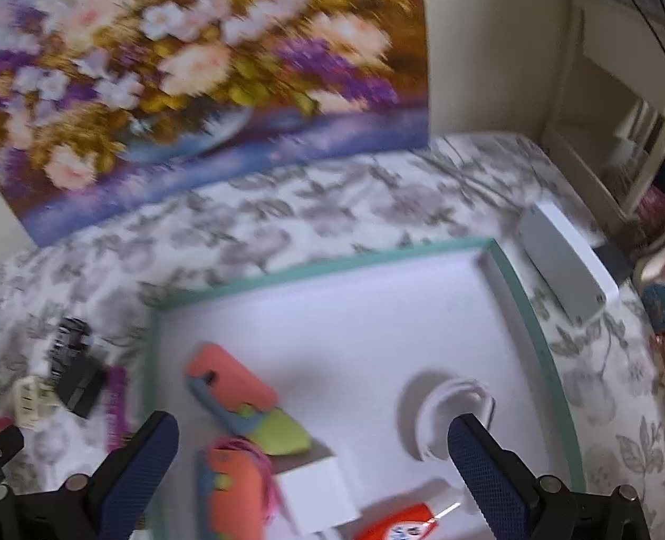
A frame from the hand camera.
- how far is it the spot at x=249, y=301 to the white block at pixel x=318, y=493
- 15.9 cm
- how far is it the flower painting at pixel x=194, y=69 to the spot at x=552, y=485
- 39.3 cm
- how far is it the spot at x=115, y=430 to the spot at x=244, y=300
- 16.0 cm
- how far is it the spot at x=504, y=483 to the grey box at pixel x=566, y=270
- 24.3 cm
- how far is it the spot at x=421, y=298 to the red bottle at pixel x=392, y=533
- 17.6 cm
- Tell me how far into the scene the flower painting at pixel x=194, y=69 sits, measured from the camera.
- 26.8 cm
